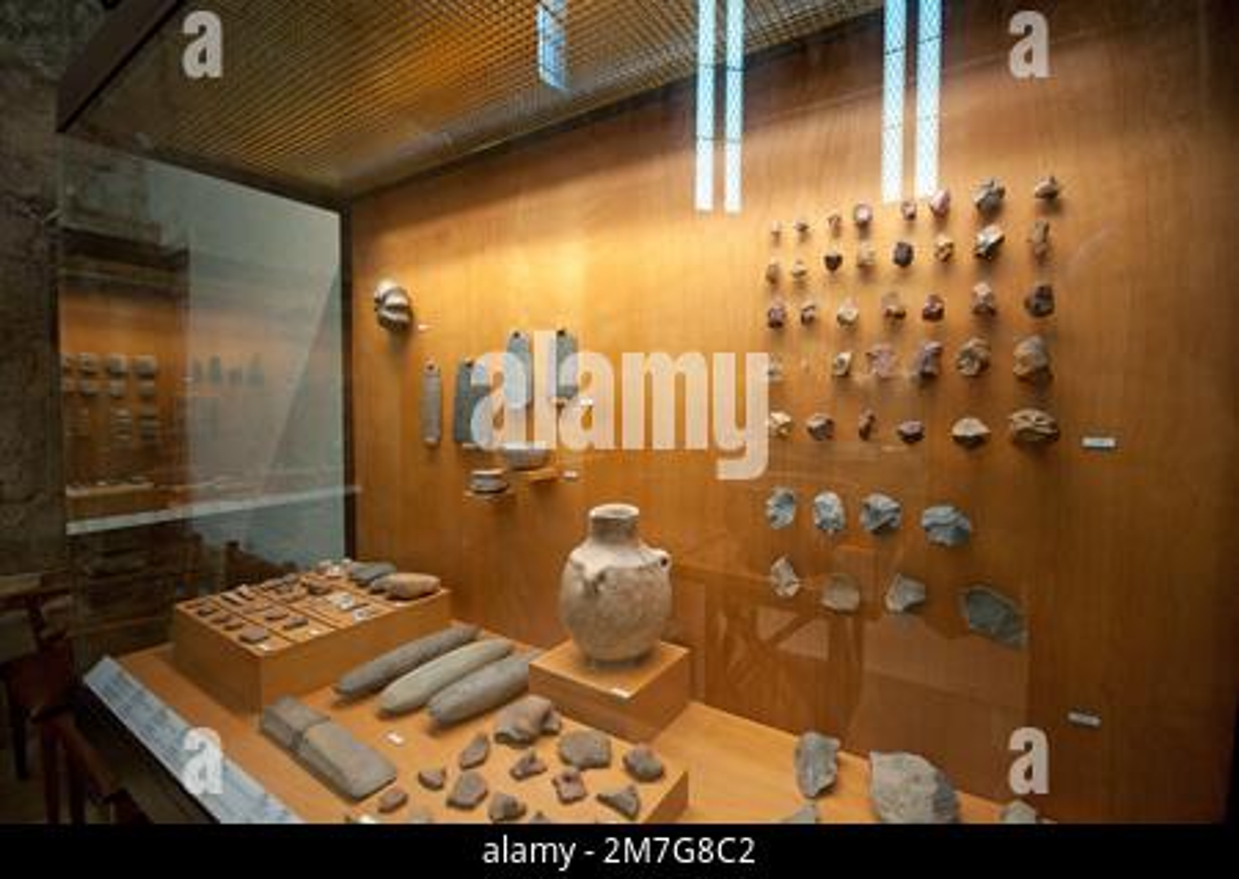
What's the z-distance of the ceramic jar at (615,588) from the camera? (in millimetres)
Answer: About 841mm.
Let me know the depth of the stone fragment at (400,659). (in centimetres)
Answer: About 98.9cm.
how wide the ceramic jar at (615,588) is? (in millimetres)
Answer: About 138mm.
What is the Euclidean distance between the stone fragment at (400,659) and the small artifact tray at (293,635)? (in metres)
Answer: About 0.157m.
